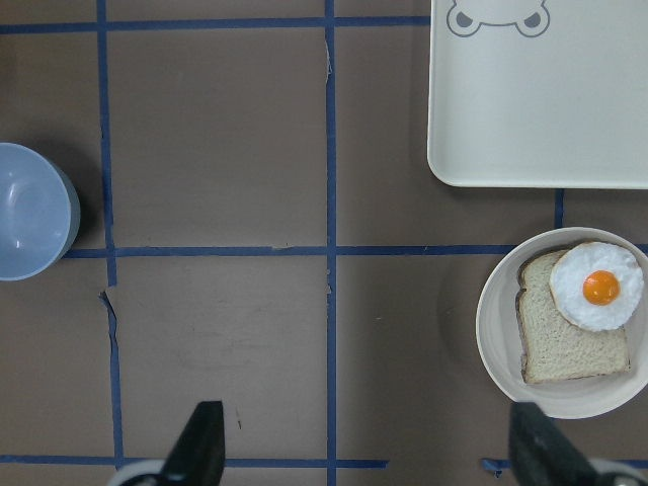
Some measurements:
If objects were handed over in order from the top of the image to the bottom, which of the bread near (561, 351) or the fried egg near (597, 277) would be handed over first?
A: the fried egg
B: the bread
A

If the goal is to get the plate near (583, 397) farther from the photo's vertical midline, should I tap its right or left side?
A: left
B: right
A

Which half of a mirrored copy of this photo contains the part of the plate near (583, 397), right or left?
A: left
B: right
A

